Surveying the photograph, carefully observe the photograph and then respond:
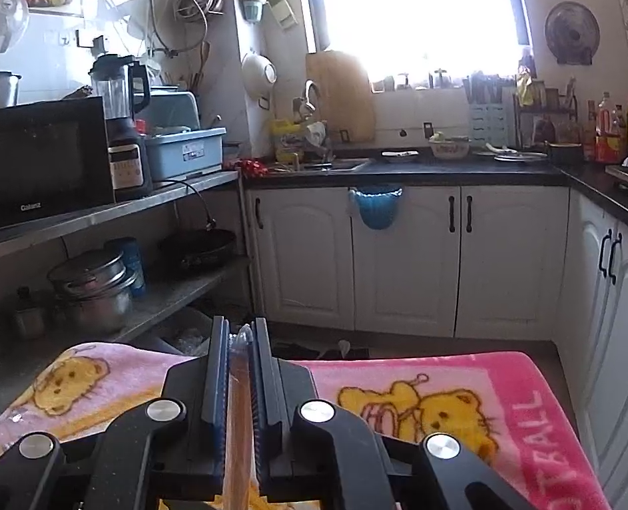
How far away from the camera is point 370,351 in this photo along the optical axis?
5.454ft

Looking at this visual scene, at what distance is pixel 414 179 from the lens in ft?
4.57

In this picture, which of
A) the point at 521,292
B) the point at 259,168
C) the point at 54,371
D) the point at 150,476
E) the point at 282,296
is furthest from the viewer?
the point at 282,296

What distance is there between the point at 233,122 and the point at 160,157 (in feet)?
2.21

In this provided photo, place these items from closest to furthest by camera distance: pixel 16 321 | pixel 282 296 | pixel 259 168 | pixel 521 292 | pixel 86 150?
1. pixel 86 150
2. pixel 16 321
3. pixel 521 292
4. pixel 259 168
5. pixel 282 296

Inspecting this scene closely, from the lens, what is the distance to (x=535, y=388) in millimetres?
506

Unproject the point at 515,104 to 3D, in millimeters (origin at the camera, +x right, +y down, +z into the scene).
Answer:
(958, -658, 1636)

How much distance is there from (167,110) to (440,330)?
1390 mm

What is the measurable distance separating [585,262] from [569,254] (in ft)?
0.59

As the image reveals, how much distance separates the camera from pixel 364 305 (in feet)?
5.32

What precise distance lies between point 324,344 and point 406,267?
0.48 metres

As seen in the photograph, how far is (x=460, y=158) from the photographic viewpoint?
5.269 ft

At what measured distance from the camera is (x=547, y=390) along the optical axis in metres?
0.49

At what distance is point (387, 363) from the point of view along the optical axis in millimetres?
621

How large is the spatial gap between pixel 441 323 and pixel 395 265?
303mm

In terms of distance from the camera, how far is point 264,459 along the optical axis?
0.235ft

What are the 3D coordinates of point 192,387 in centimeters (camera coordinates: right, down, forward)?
(-2.8, 3.2, 9.0)

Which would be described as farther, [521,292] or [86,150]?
[521,292]

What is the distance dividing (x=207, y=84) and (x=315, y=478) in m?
1.98

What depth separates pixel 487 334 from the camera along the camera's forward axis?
148.4 cm

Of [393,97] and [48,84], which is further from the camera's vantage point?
[393,97]

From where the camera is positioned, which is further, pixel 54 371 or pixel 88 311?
pixel 88 311

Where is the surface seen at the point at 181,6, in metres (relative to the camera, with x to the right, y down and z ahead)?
(-0.573, -1.160, 1.574)
